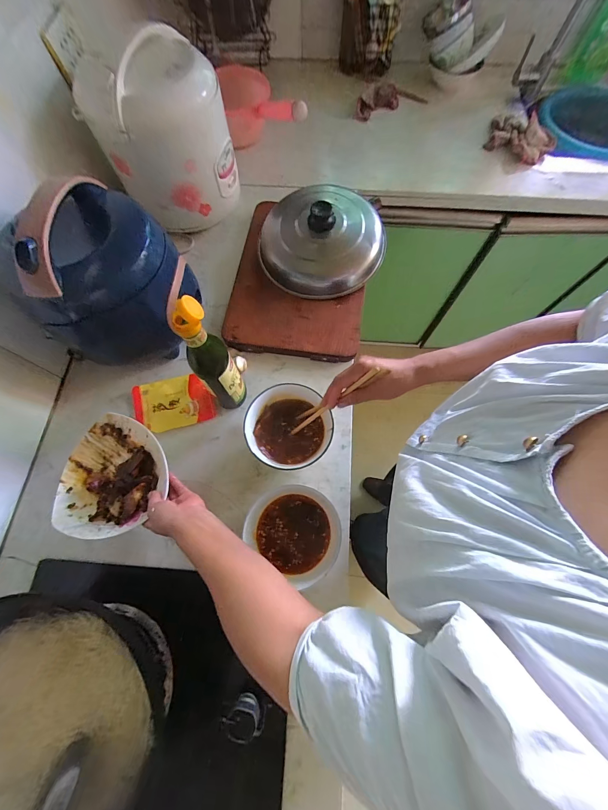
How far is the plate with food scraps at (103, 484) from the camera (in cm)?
49.5
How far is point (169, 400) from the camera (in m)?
0.557
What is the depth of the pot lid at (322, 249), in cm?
61.4
